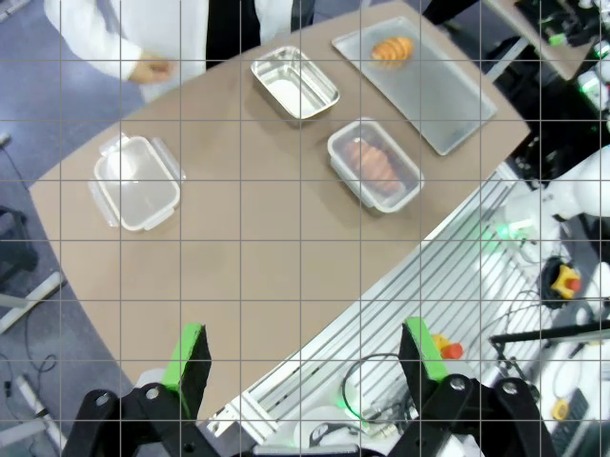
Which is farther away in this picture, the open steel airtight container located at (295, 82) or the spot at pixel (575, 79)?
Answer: spot at pixel (575, 79)
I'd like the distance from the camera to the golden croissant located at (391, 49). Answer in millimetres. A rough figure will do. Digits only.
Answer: 789
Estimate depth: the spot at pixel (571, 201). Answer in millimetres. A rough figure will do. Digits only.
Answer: 660
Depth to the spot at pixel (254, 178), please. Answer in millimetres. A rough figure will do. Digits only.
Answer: 665
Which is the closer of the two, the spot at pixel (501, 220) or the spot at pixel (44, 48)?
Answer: spot at pixel (501, 220)
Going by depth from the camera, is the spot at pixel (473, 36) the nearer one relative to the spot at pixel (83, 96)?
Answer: no
